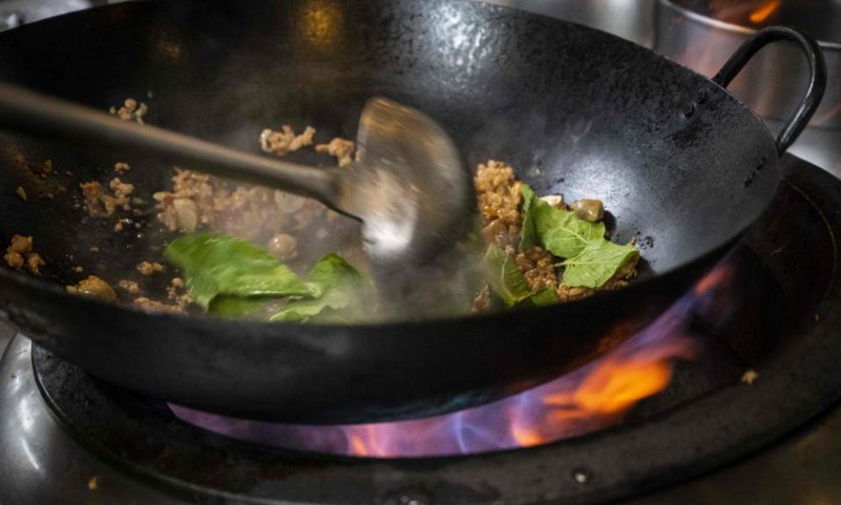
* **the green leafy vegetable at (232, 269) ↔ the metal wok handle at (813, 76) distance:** 29.4 cm
